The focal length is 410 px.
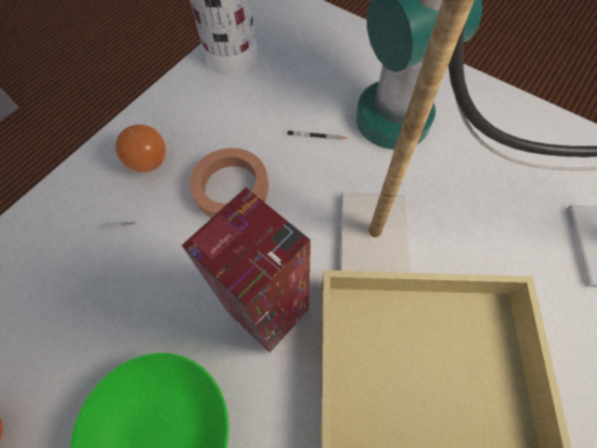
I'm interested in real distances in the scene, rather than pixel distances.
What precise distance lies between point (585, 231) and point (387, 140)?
0.283m

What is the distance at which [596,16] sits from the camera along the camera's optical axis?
1862 mm

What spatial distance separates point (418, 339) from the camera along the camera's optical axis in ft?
1.593

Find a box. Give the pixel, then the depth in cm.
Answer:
(255, 266), 30.4 cm

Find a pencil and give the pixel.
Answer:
(316, 134)

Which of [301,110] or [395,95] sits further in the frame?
[301,110]

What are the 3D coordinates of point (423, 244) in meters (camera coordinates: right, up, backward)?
(0.166, -0.027, -0.543)

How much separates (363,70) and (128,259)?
0.473 m

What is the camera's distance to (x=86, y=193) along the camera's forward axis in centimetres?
58.6

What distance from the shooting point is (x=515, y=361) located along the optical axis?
473mm

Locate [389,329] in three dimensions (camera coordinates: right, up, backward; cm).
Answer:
(10.9, -12.7, -49.1)

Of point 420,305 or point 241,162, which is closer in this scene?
point 420,305

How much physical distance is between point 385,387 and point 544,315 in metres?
0.217

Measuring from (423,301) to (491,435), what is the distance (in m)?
0.156

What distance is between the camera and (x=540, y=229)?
55.0 centimetres

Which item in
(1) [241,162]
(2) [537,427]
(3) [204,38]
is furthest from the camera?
(3) [204,38]

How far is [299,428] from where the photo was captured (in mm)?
448

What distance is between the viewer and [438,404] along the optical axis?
0.454m

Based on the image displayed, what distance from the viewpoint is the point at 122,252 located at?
0.544 m
